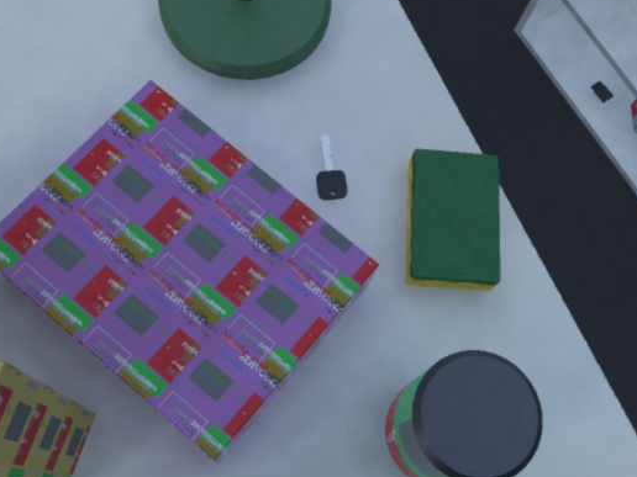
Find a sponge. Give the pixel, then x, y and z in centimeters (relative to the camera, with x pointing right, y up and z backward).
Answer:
(453, 220), at (9.5, 1.3, -59.1)

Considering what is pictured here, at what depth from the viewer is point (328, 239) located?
1.784 ft

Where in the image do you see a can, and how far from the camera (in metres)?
(466, 422), 0.464 metres

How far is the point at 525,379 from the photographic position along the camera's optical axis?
47.5cm

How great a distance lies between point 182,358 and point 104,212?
0.349 feet

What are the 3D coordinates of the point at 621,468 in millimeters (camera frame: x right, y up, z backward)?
(206, -156, -572)

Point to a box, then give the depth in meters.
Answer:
(180, 268), 0.531 meters

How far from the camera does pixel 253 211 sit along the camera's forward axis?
0.546 m

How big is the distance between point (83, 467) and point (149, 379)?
0.089 m

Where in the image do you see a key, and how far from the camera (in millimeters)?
(330, 176), 616 millimeters

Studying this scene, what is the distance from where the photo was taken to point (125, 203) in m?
0.541

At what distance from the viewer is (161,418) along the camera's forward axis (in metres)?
0.560

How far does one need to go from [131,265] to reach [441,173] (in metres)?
0.226

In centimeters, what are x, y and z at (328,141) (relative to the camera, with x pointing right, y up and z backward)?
(0.8, 7.3, -62.5)

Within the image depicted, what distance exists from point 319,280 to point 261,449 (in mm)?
121

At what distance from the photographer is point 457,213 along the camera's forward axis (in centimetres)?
59.2

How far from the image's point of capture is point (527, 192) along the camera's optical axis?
64.39 inches

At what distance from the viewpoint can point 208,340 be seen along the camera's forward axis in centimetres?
51.9
